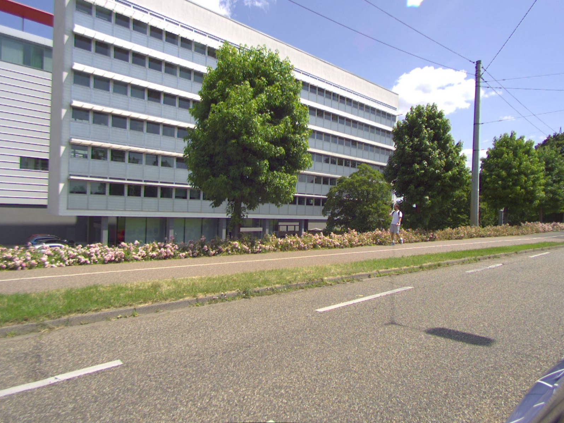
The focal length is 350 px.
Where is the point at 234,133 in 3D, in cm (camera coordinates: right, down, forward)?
(-154, -240, 1116)

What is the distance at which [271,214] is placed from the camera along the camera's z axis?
162ft

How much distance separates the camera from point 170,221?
131 ft

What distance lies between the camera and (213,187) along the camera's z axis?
11.5 metres

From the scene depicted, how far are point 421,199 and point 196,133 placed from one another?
1311 centimetres

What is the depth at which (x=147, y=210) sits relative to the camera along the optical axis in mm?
37643

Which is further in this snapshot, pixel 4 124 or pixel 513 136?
pixel 4 124

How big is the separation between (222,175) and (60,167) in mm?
28332

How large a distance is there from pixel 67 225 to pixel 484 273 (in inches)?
2029

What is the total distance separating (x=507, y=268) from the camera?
1011cm

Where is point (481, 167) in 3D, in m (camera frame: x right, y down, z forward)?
(13.44, -2.88, 24.23)

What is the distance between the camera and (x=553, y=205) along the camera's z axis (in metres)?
34.8

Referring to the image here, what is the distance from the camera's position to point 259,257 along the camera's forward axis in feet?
36.3

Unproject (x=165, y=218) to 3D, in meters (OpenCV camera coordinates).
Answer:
(-13.82, 0.82, 41.00)

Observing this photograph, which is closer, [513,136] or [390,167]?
[390,167]

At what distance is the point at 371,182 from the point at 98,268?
33501 mm

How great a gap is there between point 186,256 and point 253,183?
11.2 ft

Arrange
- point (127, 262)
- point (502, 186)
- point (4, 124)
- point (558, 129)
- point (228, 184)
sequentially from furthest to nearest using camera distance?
point (558, 129)
point (4, 124)
point (502, 186)
point (228, 184)
point (127, 262)

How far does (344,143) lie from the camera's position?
197 ft

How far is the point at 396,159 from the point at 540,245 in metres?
7.68

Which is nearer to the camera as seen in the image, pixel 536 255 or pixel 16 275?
pixel 16 275

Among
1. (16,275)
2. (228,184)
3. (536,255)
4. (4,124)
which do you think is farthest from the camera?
(4,124)

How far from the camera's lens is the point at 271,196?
41.2 feet
